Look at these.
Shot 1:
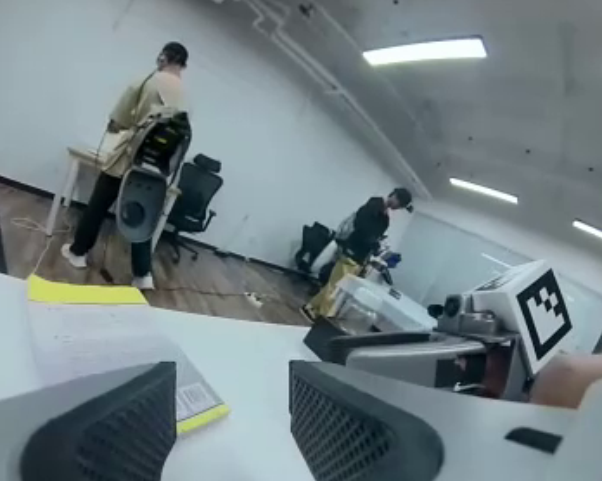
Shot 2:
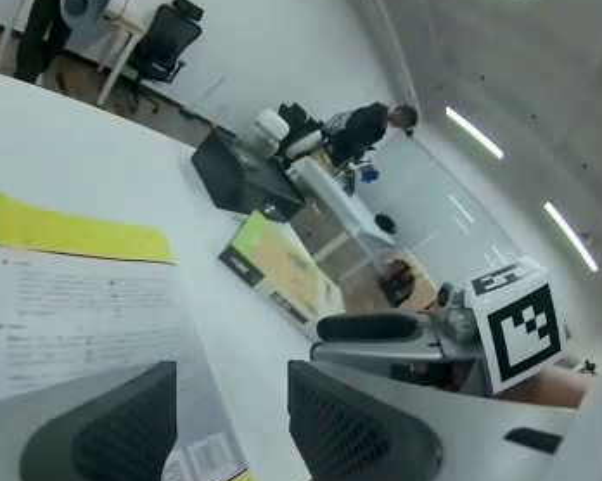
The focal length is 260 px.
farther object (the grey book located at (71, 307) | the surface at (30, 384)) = The grey book located at (71, 307).
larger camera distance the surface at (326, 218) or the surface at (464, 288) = The surface at (326, 218).
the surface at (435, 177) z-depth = 5.22 m.
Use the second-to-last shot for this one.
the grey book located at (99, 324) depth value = 0.26 m.
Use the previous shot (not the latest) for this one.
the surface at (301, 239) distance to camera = 4.50 m.
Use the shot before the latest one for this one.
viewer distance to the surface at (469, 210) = 5.32 m.
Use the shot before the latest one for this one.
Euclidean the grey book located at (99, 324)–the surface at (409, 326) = 2.00 m.
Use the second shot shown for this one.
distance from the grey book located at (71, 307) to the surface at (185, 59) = 3.40 m.
